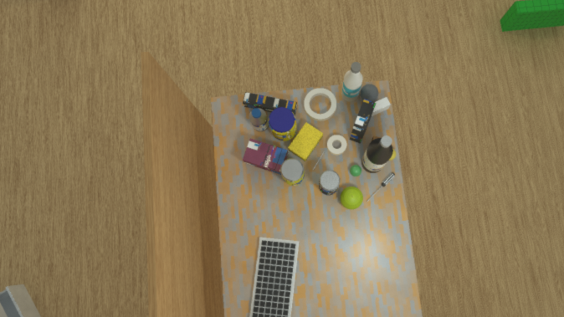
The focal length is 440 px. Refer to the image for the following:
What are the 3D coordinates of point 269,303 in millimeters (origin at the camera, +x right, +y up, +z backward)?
(-38, -460, -1387)

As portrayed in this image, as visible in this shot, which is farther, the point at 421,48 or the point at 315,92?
the point at 421,48

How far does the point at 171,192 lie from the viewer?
4.225 ft

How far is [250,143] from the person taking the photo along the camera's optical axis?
4.769 feet

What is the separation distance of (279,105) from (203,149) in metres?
0.412

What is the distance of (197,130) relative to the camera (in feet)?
5.509

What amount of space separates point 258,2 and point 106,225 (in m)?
1.518

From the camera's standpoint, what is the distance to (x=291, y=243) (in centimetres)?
142.0

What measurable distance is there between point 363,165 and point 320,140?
0.173m

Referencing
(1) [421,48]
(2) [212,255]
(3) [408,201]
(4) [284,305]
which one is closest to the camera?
(4) [284,305]

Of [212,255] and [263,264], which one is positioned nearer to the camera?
[263,264]

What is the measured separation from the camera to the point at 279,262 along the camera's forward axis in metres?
1.411

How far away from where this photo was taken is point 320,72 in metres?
2.491

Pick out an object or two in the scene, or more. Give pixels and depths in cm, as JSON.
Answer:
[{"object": "box", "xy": [264, 155], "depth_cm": 144.1}, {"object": "bottle", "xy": [352, 83], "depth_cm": 137.1}, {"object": "jar", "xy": [283, 124], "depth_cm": 140.2}]

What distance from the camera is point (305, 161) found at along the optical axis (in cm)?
148.5

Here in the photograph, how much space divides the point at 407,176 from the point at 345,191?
3.441ft

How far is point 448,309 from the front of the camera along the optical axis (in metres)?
2.178

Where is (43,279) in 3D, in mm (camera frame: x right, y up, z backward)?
(-1243, -634, -2369)
